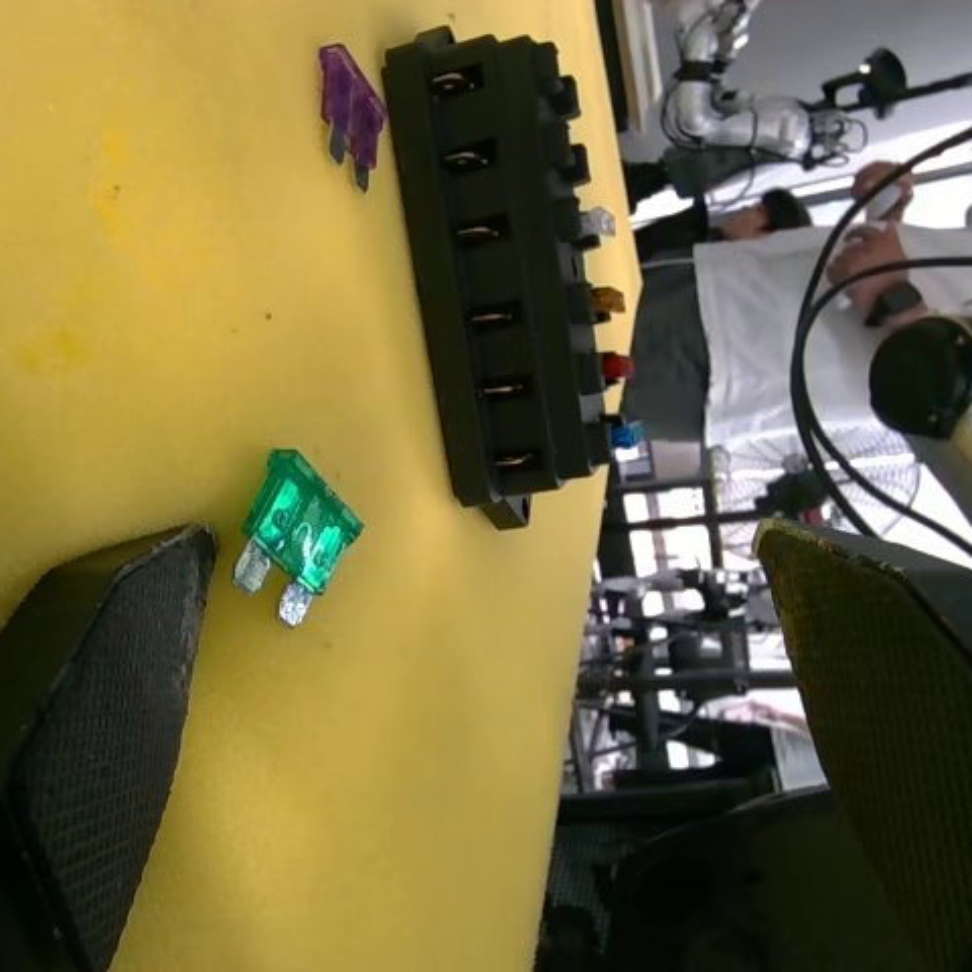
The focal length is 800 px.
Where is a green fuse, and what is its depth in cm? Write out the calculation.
Position in the image: (298, 533)
Opposite edges: (257, 590), (323, 481)
Size in pixels = √((323 − 257)² + (590 − 481)²) = 127 px
Actual size ≈ 1.8 cm
Distance from the camera = focal length × actual size ÷ size in pixels = 800 × 1.8 ÷ 127 = 11.3 cm
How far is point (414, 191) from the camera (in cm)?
17.4
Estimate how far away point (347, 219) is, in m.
0.150
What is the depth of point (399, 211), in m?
0.179
